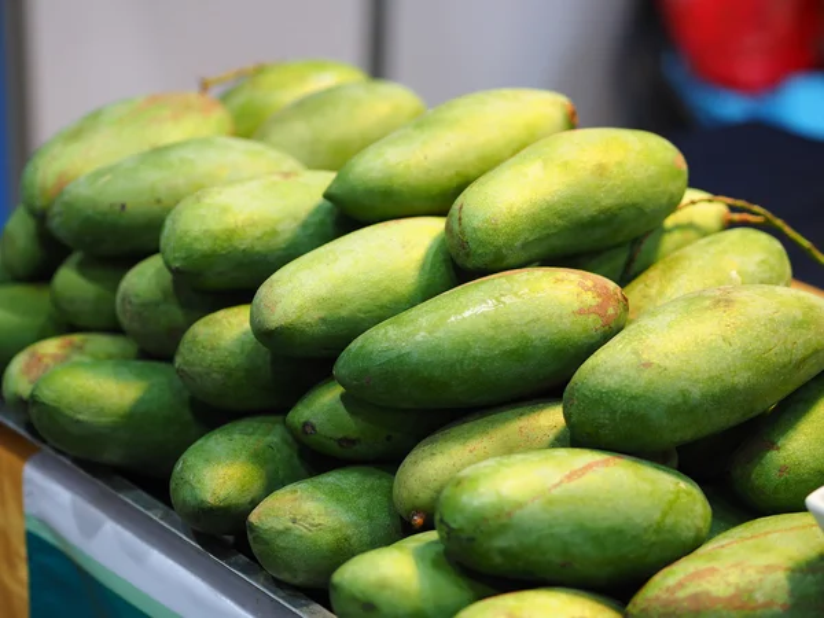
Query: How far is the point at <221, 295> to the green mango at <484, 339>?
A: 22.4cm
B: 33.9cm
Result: A
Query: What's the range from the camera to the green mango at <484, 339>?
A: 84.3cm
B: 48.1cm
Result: A
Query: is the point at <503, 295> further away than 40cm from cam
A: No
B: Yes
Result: B
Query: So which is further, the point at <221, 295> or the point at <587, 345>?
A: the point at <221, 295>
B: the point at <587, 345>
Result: A
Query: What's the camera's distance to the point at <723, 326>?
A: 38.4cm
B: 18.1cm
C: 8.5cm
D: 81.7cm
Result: D
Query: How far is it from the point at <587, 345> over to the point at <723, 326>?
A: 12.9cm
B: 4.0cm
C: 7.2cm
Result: C
